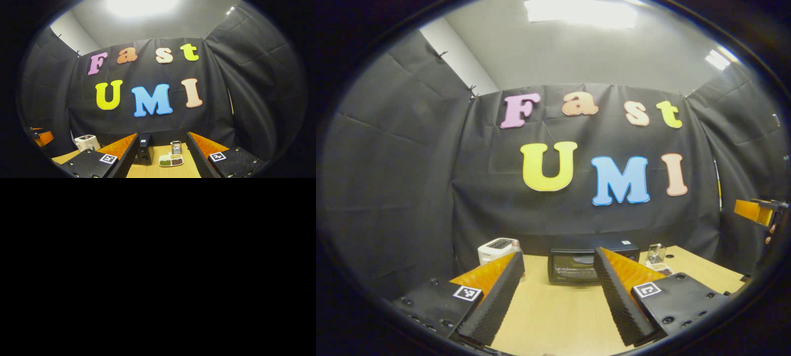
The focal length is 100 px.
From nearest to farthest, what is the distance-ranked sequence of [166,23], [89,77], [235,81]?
[235,81] → [89,77] → [166,23]

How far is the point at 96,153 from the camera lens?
0.06m

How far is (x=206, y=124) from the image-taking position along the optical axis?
2.410ft

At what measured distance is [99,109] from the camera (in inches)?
31.47

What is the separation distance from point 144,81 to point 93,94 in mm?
585

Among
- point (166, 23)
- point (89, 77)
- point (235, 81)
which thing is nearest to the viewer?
point (235, 81)

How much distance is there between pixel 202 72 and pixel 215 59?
11.17 inches

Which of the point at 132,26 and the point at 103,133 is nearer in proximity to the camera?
the point at 103,133

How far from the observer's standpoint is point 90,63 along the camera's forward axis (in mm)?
960

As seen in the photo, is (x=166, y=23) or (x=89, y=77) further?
(x=166, y=23)

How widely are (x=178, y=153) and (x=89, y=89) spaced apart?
109.3 centimetres

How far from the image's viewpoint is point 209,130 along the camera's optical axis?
714 mm

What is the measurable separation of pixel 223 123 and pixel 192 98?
440 mm

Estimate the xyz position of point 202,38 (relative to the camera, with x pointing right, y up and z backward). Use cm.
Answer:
(61.5, 81.9, -106.3)

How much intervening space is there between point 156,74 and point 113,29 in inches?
84.22

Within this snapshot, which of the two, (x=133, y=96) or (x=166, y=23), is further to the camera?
(x=166, y=23)

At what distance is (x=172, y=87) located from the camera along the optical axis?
2.727 ft

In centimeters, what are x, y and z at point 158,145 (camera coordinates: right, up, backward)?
(0.1, -56.3, -69.5)

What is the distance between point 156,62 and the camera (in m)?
0.92

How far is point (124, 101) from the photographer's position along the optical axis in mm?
818

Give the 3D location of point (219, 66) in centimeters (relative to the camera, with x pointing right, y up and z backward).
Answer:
(66.2, 28.4, -83.8)

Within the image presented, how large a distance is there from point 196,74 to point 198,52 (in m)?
0.37

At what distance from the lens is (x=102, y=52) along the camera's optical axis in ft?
3.37
